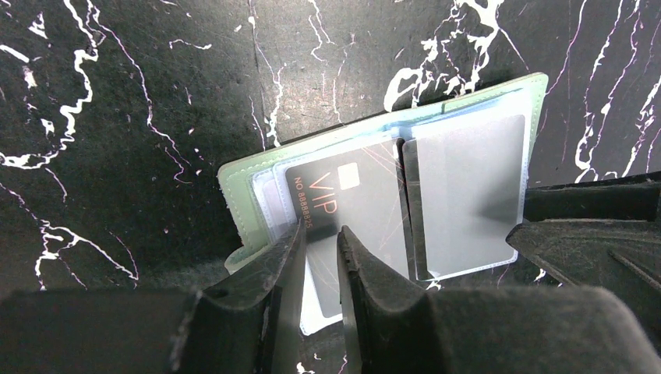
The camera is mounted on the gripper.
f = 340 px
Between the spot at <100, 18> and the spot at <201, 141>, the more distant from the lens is the spot at <201, 141>.
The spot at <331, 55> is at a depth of 129 mm.
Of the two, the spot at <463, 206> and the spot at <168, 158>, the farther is the spot at <463, 206>.
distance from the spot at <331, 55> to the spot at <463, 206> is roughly 99 mm
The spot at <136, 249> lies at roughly 137 mm from the camera.
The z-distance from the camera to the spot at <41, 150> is 110 mm.
